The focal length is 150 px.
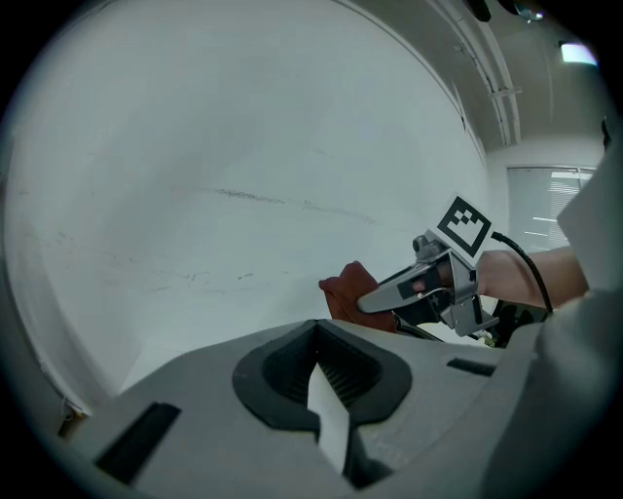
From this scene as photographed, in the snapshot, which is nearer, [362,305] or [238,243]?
[362,305]

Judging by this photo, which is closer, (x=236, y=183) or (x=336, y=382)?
(x=336, y=382)

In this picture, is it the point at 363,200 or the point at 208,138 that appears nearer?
the point at 208,138

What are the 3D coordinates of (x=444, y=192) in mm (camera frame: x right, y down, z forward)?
(531, -229, 454)

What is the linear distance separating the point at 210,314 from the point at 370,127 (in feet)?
1.712

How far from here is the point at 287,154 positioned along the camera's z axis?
0.228 meters

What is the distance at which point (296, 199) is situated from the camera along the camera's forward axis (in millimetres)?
248

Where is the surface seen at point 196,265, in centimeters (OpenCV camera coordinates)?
(-18.7, 2.6, 19.9)

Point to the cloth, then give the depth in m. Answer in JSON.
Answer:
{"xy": [348, 291], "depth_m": 0.194}

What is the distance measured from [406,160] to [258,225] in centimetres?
43.0

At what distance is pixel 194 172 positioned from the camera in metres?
0.177

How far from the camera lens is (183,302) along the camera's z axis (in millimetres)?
196

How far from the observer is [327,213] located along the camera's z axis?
274mm

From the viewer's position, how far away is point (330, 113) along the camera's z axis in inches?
9.48

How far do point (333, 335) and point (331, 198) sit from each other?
0.243 m

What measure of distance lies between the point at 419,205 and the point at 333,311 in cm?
42.1

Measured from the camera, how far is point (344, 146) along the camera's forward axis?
26.5 centimetres

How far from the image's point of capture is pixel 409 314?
176mm
